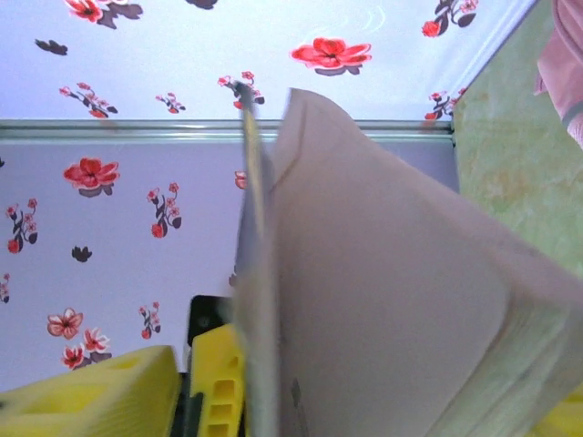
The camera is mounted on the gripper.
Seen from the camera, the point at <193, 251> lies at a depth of 70.0 centimetres.
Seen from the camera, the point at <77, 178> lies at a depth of 73.2 centimetres.
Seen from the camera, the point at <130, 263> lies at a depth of 69.4 centimetres.
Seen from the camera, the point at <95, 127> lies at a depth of 74.3 centimetres.
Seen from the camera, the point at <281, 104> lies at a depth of 67.3 centimetres.
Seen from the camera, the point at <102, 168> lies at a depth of 73.6 centimetres.
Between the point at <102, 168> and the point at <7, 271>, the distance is 27.1 centimetres.
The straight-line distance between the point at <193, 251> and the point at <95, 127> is 34.4 centimetres.
